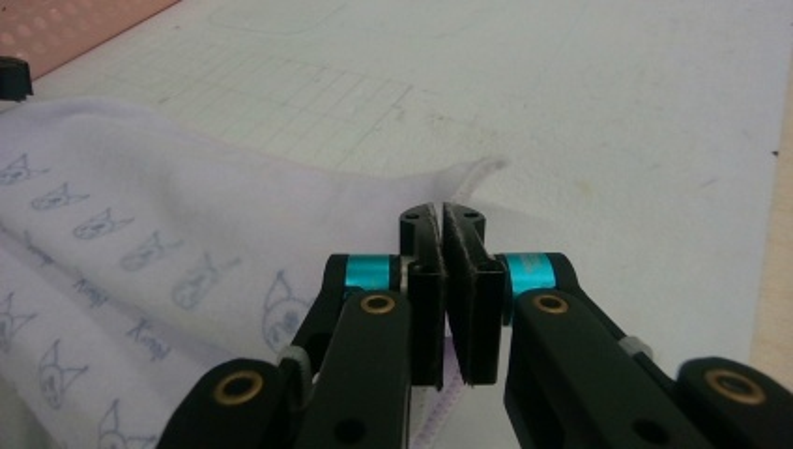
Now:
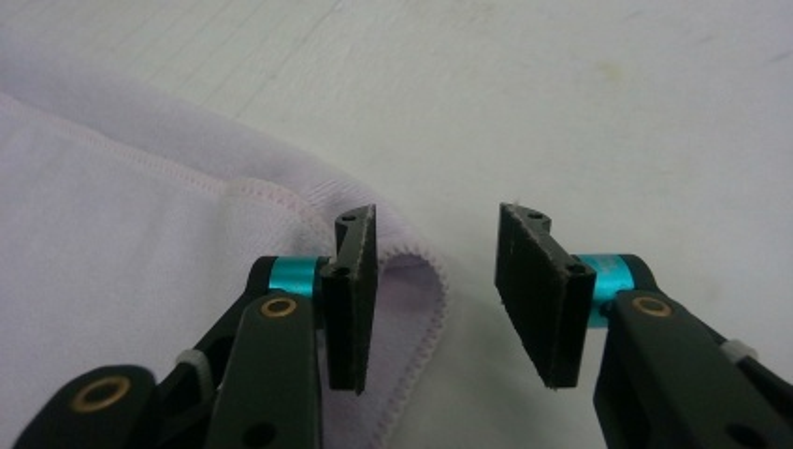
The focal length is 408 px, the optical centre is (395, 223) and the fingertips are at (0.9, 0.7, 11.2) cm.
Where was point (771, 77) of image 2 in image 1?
[702, 197]
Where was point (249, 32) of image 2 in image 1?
[308, 143]
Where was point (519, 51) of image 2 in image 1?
[515, 168]
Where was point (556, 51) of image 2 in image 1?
[543, 170]
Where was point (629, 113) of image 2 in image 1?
[598, 220]
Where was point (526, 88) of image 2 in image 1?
[521, 198]
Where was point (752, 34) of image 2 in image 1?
[689, 164]
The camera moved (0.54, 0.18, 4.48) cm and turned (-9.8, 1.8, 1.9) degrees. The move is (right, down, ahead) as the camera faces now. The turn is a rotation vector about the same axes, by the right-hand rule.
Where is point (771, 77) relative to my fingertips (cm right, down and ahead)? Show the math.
Match in image 1: (702, 197)
Lens distortion: small
Without the rotation = (702, 197) rotated by (9.8, -1.8, -1.9) degrees = (688, 117)
Disparity in x = 688 - 771 = -83 px
Pixels from centre = 688 - 395 = 293 px
Depth = (focal length * move right - pixels from centre * move ahead) / disparity = (408 * 0.54 - 293 * 4.48) / (-83) = (220.32 - 1312.64) / (-83) = -1092.32 / (-83) = 13.2 cm
Right of the camera = (x - centre x) * depth / focal length = (771 - 395) * 13.2 / 408 = 12.2 cm
Down from the camera = (y - centre y) * depth / focal length = (77 - 223) * 13.2 / 408 = -4.7 cm
Offset = (right, down, depth) - fingertips = (12.2, -4.7, 13.2) - (0.9, 0.7, 11.2) = (11.3, -5.4, 2.0) cm
Between the fingers? no
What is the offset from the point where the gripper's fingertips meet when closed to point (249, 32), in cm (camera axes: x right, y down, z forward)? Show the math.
Match in image 1: (308, 143)
Lens distortion: small
Without the rotation = (308, 143) rotated by (9.8, -1.8, -1.9) degrees = (286, 70)
Disparity in y = 70 - 32 = 38 px
Pixels from centre = 70 - 223 = -153 px
Depth = (focal length * move down - pixels from centre * move ahead) / disparity = (408 * 0.18 - (-153) * 4.48) / 38 = (73.44 - (-685.44)) / 38 = 758.88 / 38 = 20.0 cm
Right of the camera = (x - centre x) * depth / focal length = (249 - 395) * 20.0 / 408 = -7.2 cm
Down from the camera = (y - centre y) * depth / focal length = (32 - 223) * 20.0 / 408 = -9.4 cm
Offset = (right, down, depth) - fingertips = (-7.2, -9.4, 20.0) - (0.9, 0.7, 11.2) = (-8.1, -10.1, 8.8) cm
Between the fingers? no
